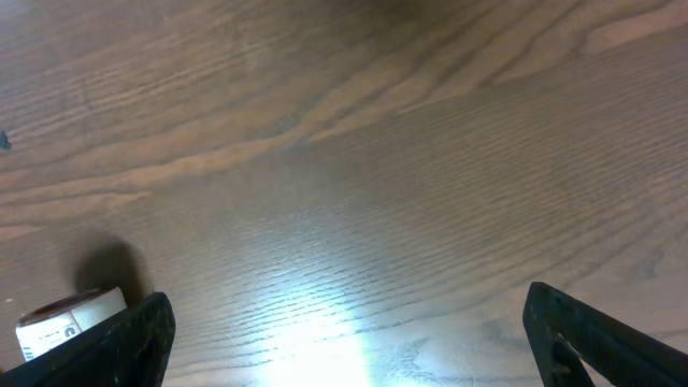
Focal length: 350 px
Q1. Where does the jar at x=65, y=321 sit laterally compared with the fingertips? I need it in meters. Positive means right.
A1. -0.190

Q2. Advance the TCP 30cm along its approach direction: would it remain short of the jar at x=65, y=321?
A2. Nope

